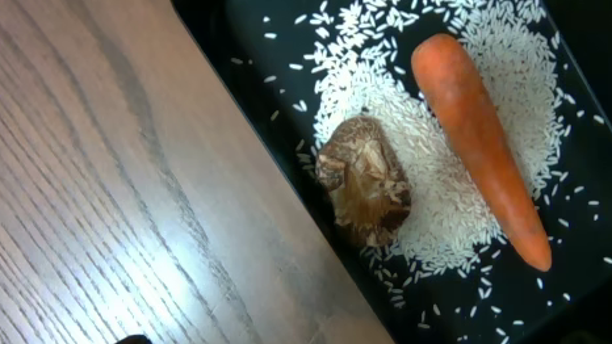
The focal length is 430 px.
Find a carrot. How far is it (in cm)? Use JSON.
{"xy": [448, 78], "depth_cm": 20.8}
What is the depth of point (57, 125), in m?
0.213
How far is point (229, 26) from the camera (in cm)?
22.0
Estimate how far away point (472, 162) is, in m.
0.221
